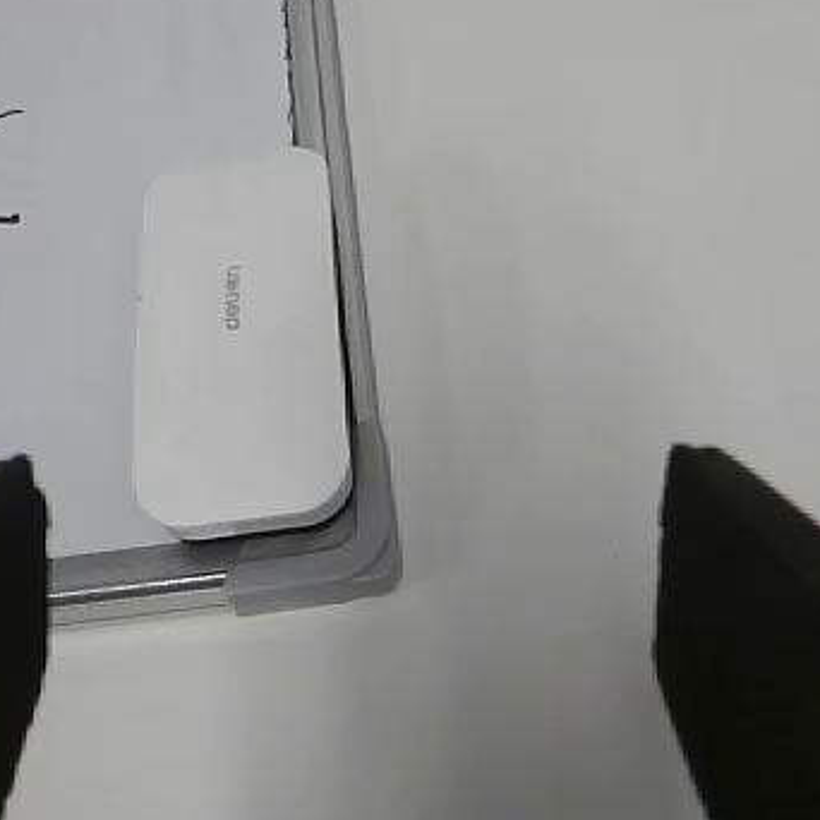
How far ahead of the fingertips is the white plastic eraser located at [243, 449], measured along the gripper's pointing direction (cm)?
The white plastic eraser is 17.7 cm ahead.
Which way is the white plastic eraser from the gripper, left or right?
Left, that's it.
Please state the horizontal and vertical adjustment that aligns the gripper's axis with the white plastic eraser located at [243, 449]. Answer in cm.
Go 2.5 cm to the left and 10.2 cm down.
